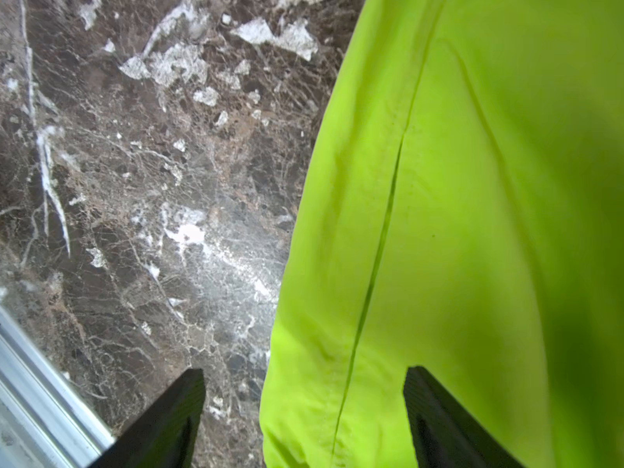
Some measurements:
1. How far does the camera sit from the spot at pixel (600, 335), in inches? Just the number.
4.7
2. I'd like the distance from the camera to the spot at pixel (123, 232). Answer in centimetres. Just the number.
16.7
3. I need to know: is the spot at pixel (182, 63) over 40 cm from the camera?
no
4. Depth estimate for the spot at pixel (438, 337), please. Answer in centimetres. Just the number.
13.0
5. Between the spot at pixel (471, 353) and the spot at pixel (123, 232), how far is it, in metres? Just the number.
0.210
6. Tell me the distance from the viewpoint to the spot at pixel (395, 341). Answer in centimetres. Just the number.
13.3
